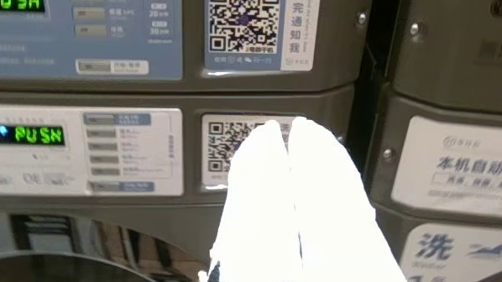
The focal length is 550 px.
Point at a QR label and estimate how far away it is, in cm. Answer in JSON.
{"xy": [244, 4], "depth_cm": 47.8}
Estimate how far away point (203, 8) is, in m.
0.476
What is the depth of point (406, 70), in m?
0.520
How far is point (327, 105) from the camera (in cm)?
54.6
